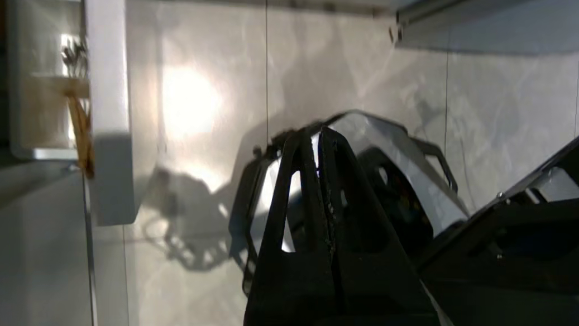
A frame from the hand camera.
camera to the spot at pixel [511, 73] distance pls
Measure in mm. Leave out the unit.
1273
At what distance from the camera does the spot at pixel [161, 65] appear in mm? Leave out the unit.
918
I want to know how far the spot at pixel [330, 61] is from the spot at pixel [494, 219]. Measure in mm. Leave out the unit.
718
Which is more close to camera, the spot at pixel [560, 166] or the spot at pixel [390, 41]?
spot at pixel [560, 166]
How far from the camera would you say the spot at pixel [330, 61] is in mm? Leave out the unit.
1059
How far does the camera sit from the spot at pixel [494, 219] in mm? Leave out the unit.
455
